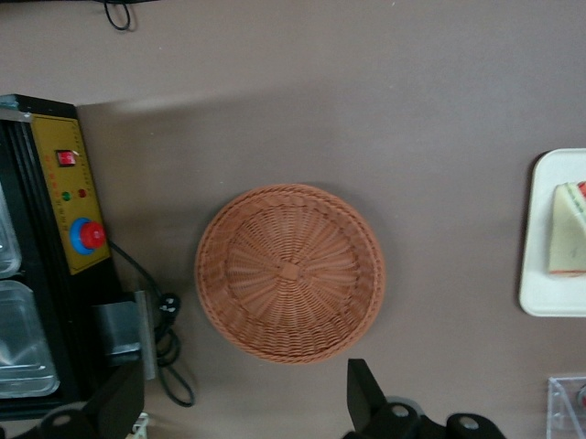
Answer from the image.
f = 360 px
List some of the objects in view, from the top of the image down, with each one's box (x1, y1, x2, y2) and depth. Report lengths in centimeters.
white rectangular plate: [520, 149, 586, 316], 56.3 cm
cake slice: [548, 182, 586, 276], 54.1 cm
clear plastic container: [0, 184, 21, 279], 47.5 cm
round wicker basket: [195, 185, 385, 363], 57.8 cm
clear plastic container: [0, 280, 60, 399], 54.0 cm

